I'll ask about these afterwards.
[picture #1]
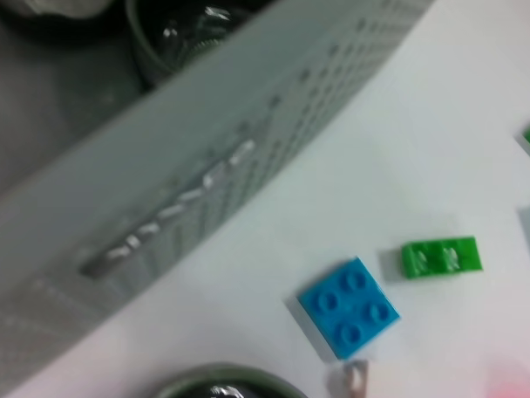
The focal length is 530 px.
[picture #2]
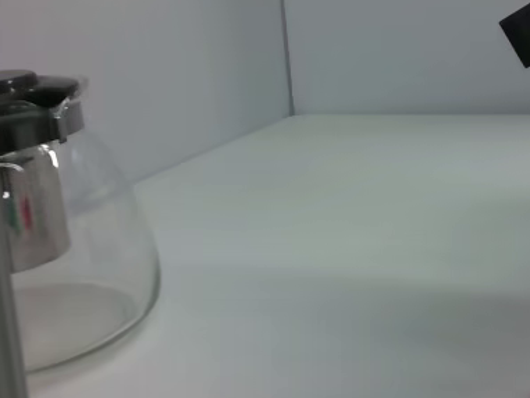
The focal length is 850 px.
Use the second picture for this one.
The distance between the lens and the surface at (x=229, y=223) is 54.5 centimetres.
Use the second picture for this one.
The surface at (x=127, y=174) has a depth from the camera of 65.8 centimetres.
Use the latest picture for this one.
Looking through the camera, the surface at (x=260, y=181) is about 63.3 centimetres away.
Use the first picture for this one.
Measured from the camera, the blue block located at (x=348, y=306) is 23.0 centimetres away.
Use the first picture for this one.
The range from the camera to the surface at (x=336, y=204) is 25.5 centimetres.
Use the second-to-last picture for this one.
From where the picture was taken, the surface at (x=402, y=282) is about 24.9 centimetres away.
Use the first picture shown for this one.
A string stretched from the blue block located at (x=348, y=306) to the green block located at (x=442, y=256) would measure 5.0 centimetres.
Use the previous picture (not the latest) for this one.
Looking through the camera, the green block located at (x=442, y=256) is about 24.2 centimetres away.
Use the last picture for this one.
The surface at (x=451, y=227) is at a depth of 48.9 centimetres.
